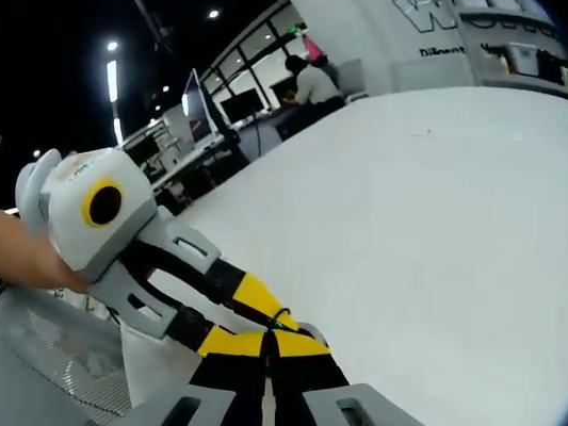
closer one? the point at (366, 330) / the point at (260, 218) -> point at (366, 330)
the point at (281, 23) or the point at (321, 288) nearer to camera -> point at (321, 288)
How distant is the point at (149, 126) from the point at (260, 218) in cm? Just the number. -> 531.4
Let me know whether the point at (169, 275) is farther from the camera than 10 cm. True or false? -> true
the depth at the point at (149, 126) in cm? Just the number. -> 423.2
